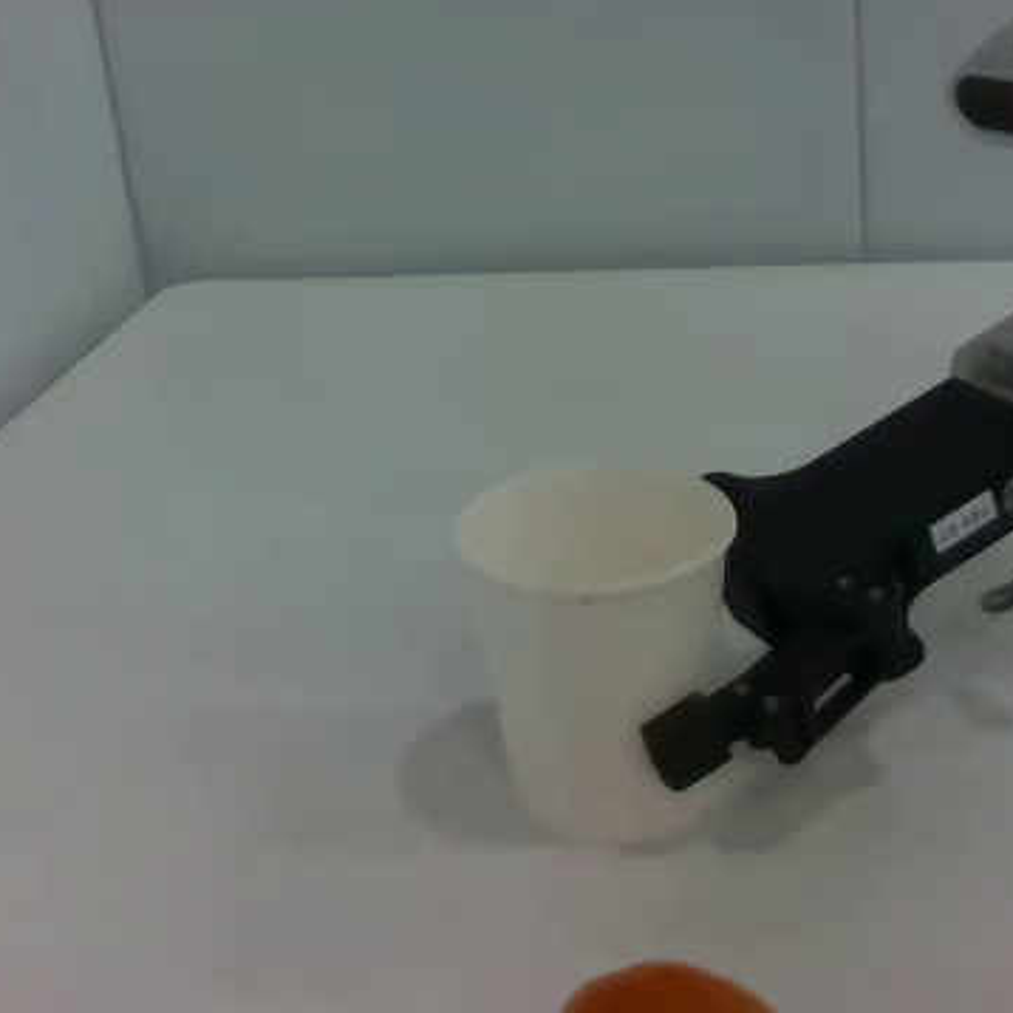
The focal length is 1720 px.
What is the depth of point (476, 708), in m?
0.522
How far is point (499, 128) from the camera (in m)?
0.886
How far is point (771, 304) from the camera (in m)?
0.836
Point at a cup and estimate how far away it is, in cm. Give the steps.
Pixel: (598, 643)
Endpoints: (594, 468), (594, 844)
Apparent size = 844 − 468 = 376 px
Actual size ≈ 9.9 cm
Depth = focal length × actual size ÷ apparent size = 1720 × 9.9 ÷ 376 = 45.3 cm
